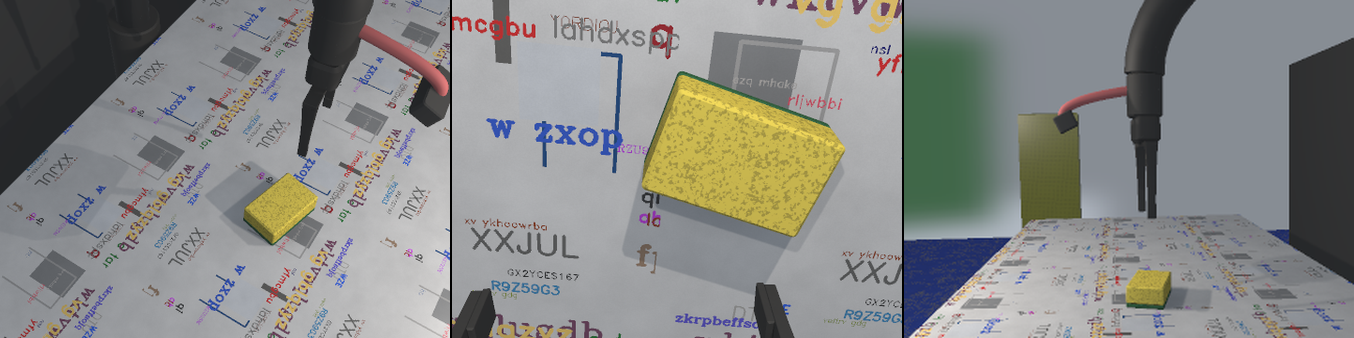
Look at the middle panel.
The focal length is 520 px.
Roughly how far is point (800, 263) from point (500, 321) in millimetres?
199

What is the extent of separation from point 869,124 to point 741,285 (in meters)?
0.126

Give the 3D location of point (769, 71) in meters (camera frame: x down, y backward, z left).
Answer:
(-0.050, -0.268, -0.048)

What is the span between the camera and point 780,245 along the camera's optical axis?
316mm

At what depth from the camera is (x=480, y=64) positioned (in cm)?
26.5

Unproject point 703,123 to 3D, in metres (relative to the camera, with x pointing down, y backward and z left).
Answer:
(-0.022, -0.246, -0.013)

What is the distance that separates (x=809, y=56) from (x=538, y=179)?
0.162 meters

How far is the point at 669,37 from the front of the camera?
10.22 inches

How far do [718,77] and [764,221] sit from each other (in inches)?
3.07

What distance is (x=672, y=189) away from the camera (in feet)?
0.858

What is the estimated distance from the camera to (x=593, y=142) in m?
0.285

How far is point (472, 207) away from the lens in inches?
11.93

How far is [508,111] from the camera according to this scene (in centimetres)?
27.6

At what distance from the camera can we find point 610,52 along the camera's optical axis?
26.3 cm

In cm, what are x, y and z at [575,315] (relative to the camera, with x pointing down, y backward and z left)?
(9.6, -34.0, 6.7)

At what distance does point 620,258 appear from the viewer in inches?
12.60

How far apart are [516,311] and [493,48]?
0.570 feet
